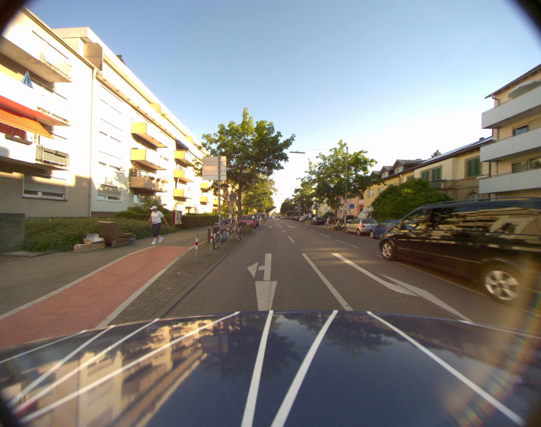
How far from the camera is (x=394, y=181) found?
29212 millimetres

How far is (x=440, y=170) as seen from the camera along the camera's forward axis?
816 inches

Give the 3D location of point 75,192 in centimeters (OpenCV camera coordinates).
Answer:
(-1406, -167, 1361)

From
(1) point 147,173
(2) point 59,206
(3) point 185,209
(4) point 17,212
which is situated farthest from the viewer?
(3) point 185,209

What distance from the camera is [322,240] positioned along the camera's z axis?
12.2m

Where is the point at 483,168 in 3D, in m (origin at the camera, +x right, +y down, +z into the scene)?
(18.98, -4.21, 17.03)

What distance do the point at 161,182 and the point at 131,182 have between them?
306cm

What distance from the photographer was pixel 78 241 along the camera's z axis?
22.0 feet

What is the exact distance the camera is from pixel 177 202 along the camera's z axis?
92.8ft

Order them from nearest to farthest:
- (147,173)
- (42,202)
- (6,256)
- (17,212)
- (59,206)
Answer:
(6,256)
(17,212)
(42,202)
(59,206)
(147,173)

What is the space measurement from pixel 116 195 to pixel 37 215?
6189 millimetres

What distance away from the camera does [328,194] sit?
21932 mm

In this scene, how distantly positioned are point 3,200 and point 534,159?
33.5m

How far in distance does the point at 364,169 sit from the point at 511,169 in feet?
34.5

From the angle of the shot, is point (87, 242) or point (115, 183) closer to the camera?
point (87, 242)

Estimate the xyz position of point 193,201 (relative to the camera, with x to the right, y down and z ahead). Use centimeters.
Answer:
(-1395, -256, 3398)

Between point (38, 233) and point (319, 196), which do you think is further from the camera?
point (319, 196)

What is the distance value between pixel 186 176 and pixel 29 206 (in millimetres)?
17350

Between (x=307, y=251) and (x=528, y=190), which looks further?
(x=528, y=190)

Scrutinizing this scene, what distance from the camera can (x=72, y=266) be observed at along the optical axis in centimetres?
530

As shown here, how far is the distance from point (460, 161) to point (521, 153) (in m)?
5.60

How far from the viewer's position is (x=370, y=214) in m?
23.5

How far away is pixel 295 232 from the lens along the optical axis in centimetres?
1707
